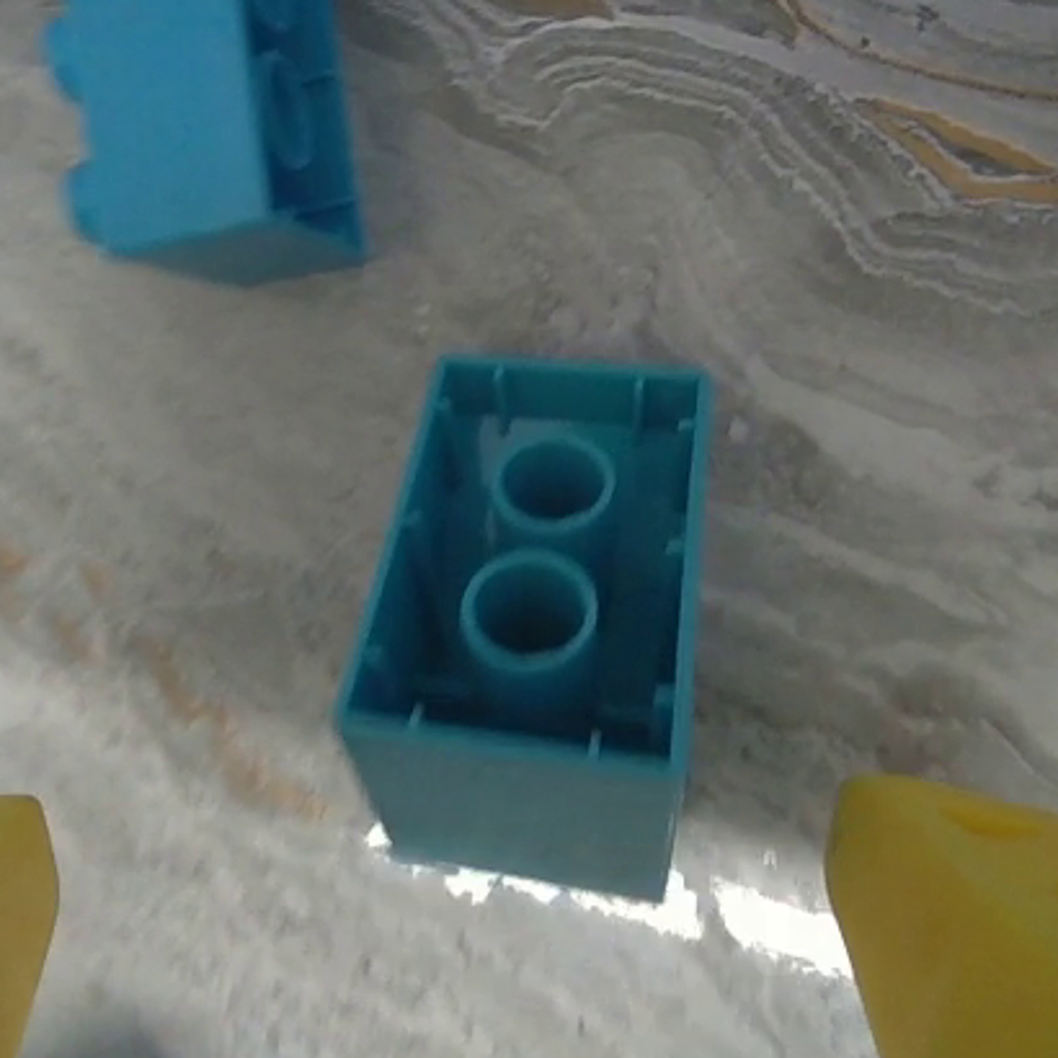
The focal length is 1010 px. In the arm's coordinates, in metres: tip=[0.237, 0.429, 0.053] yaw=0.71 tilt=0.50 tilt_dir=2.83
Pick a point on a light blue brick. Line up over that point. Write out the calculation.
Light blue brick: at (207, 55)
Where the gripper would land: (451, 819)
Gap right in the picture ≈ -0.023 m
Gap up in the picture ≈ 0.075 m
Picture right, in the arm's axes = (cos(yaw), sin(yaw)) = (cos(0.71), sin(0.71)) = (0.758, 0.652)
Picture up, in the arm's axes = (-sin(yaw), cos(yaw)) = (-0.652, 0.758)
Move = gap right * picture right + gap up * picture up = -0.023 * (0.758, 0.652) + 0.075 * (-0.652, 0.758) = (-0.066, 0.042) m
New position = tip + move = (0.237, 0.429) + (-0.066, 0.042) = (0.171, 0.471) m
Distance to move = sqrt((-0.066)^2 + 0.042^2) = 0.078 m
Lined up already (within 0.02 m)? 0.078 >= 0.02, so no
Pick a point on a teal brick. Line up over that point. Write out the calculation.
Teal brick: at (535, 620)
Where the gripper would land: (451, 819)
Gap right in the picture ≈ 0.006 m
Gap up in the picture ≈ 0.017 m
Picture right, in the arm's axes = (cos(yaw), sin(yaw)) = (cos(0.71), sin(0.71)) = (0.758, 0.652)
Picture up, in the arm's axes = (-sin(yaw), cos(yaw)) = (-0.652, 0.758)
Move = gap right * picture right + gap up * picture up = 0.006 * (0.758, 0.652) + 0.017 * (-0.652, 0.758) = (-0.007, 0.017) m
New position = tip + move = (0.237, 0.429) + (-0.007, 0.017) = (0.230, 0.446) m
Distance to move = sqrt((-0.007)^2 + 0.017^2) = 0.018 m
Lined up already (within 0.02 m)? 0.018 < 0.02, so yes
